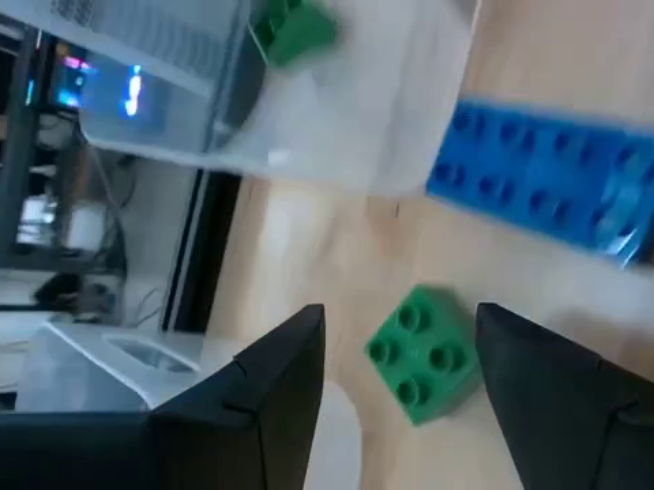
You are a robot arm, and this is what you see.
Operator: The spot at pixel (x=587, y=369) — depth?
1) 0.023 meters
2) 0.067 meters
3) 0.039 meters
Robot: 2
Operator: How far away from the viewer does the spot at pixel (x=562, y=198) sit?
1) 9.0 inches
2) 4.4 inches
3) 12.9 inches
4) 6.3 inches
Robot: 2
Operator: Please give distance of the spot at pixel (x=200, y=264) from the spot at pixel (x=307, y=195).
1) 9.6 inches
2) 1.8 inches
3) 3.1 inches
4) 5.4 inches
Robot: 3
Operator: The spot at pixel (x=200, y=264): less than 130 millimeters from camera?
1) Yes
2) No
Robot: 2
